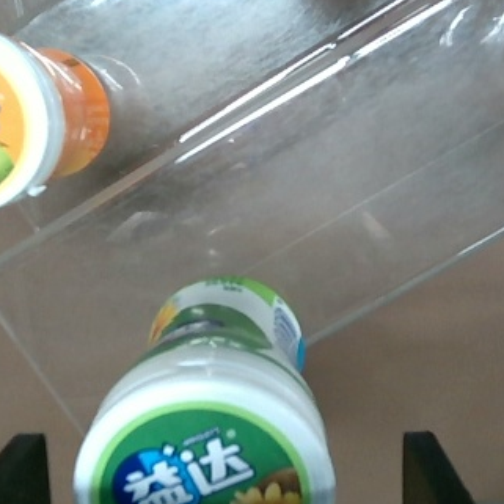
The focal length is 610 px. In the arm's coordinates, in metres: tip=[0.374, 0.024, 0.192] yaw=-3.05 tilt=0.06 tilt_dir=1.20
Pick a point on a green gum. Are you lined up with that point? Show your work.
Green gum: at (208, 474)
Where the gripper would land: (231, 439)
Offset right in the image ~ -0.002 m
Offset up in the image ~ 0.009 m, after correcting for the viewing angle (in raw pixels, the point is below the landing spot)
Image right, in the arm's axes = (cos(yaw), sin(yaw)) = (cos(-3.05), sin(-3.05)) = (-0.996, -0.091)
Image up, in the arm's axes = (-sin(yaw), cos(yaw)) = (0.091, -0.996)
Move = offset right * image right + offset up * image up = -0.002 * (-0.996, -0.091) + 0.009 * (0.091, -0.996) = (0.003, -0.009) m
New position = tip + move = (0.374, 0.024) + (0.003, -0.009) = (0.377, 0.015) m
Distance to move = sqrt(0.003**2 + (-0.009)**2) = 0.009 m
Lined up (within 0.02 m)? 0.009 < 0.02, so yes
